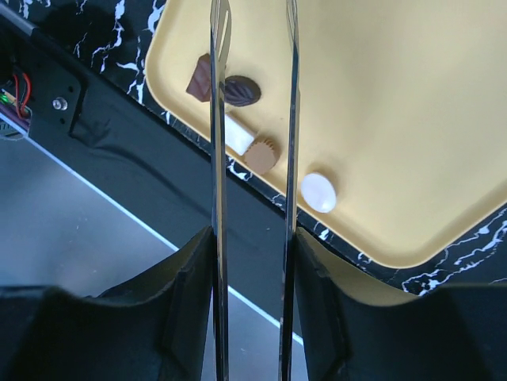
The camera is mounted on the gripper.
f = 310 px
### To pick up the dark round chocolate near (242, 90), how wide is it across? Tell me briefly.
Close to 2.9 cm.

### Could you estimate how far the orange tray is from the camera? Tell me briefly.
Somewhere near 23.1 cm.

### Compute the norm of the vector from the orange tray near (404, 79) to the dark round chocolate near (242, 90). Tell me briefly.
About 12.5 cm, straight-line.

